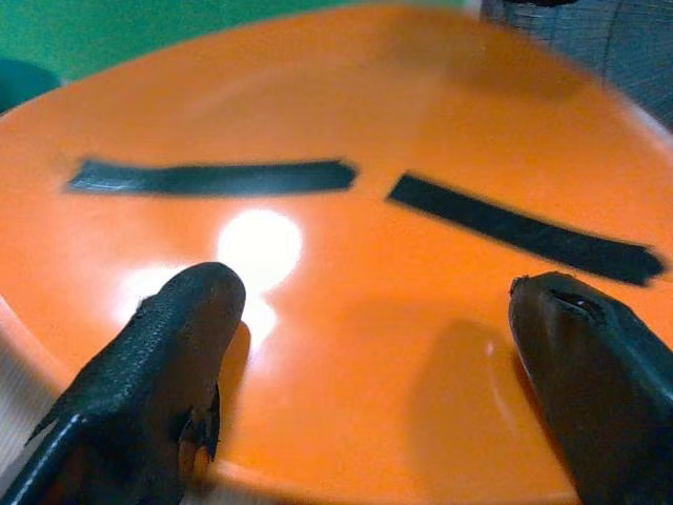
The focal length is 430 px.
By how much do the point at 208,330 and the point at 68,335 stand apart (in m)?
0.042

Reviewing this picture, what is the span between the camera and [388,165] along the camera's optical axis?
0.154 meters

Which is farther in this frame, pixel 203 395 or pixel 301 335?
pixel 301 335

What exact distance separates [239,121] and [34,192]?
0.074m

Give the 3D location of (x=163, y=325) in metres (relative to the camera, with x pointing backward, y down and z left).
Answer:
(-0.068, 0.012, 0.028)

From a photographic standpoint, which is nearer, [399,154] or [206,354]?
[206,354]

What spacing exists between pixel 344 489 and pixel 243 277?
62mm

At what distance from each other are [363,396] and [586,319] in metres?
0.047

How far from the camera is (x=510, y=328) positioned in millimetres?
108

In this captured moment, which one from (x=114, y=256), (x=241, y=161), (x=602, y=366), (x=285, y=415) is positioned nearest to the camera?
(x=602, y=366)

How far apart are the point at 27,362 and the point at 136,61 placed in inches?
5.60

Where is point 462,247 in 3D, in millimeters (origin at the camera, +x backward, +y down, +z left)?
(-128, -1, -36)

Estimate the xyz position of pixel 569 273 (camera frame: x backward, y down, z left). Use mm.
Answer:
(-119, 6, -64)

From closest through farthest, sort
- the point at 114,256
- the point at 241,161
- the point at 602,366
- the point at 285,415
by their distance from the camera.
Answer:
the point at 602,366
the point at 285,415
the point at 114,256
the point at 241,161

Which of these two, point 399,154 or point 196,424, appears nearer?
point 196,424

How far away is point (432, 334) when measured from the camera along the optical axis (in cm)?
10.6

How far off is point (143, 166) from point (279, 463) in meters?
0.112

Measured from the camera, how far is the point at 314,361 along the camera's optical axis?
3.93 inches

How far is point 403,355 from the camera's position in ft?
0.334

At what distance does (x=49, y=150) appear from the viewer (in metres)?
0.147

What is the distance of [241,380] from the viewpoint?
3.77 inches

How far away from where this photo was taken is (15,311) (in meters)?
0.100

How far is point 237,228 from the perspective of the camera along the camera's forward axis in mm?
132
